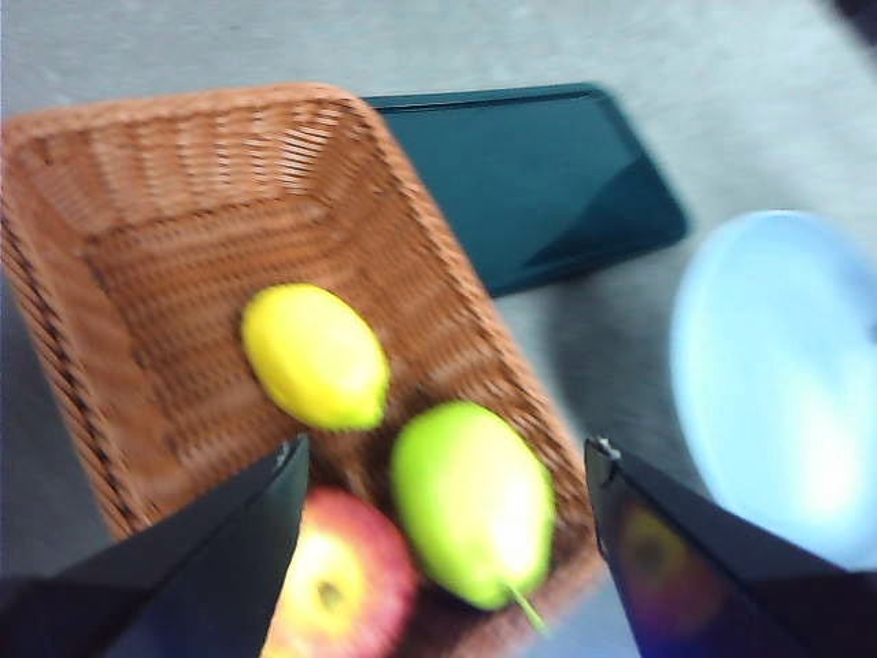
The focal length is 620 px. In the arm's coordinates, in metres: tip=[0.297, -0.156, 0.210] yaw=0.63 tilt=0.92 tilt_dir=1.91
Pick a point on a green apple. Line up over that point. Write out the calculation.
Green apple: at (473, 501)
Spot straight below the gripper: (305, 577)
Error right in the picture ≈ 0.057 m
Error up in the picture ≈ 0.024 m
Picture right, in the arm's axes = (cos(yaw), sin(yaw)) = (cos(0.63), sin(0.63)) = (0.808, 0.589)
Picture up, in the arm's axes = (-sin(yaw), cos(yaw)) = (-0.589, 0.808)
Move = error right × picture right + error up × picture up = 0.057 × (0.808, 0.589) + 0.024 × (-0.589, 0.808) = (0.032, 0.053) m
Target = tip + move = (0.297, -0.156) + (0.032, 0.053) = (0.329, -0.103) m
Length of the move = √(0.032² + 0.053²) = 0.062 m
Lined up before moving (within 0.02 m)? 0.062 ≥ 0.02, so no
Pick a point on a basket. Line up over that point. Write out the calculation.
Basket: at (82, 206)
Spot straight below the gripper: (305, 577)
Error right in the picture ≈ -0.129 m
Error up in the picture ≈ 0.164 m
Picture right, in the arm's axes = (cos(yaw), sin(yaw)) = (cos(0.63), sin(0.63)) = (0.808, 0.589)
Picture up, in the arm's axes = (-sin(yaw), cos(yaw)) = (-0.589, 0.808)
Move = error right × picture right + error up × picture up = -0.129 × (0.808, 0.589) + 0.164 × (-0.589, 0.808) = (-0.201, 0.057) m
Target = tip + move = (0.297, -0.156) + (-0.201, 0.057) = (0.096, -0.099) m
Length of the move = √((-0.201)² + 0.057²) = 0.209 m
Lined up before moving (within 0.02 m)? 0.209 ≥ 0.02, so no
